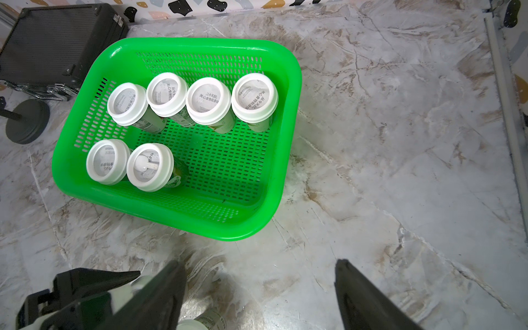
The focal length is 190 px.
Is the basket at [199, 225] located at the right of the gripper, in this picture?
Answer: No.
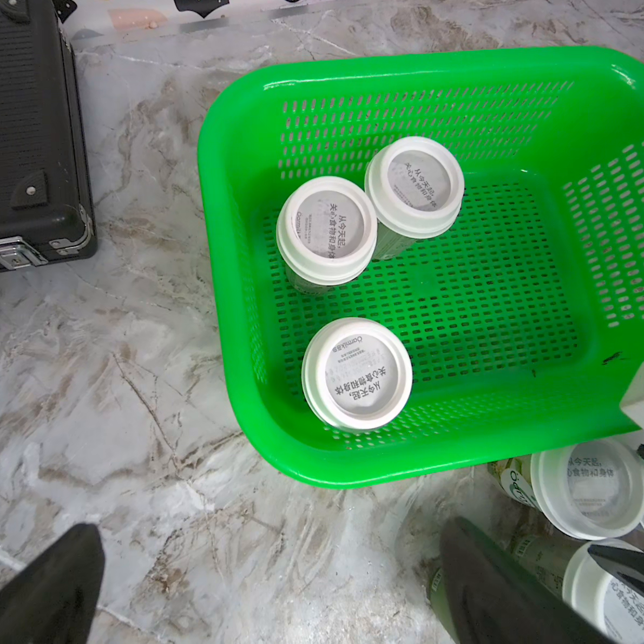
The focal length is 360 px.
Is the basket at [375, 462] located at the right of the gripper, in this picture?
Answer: Yes.
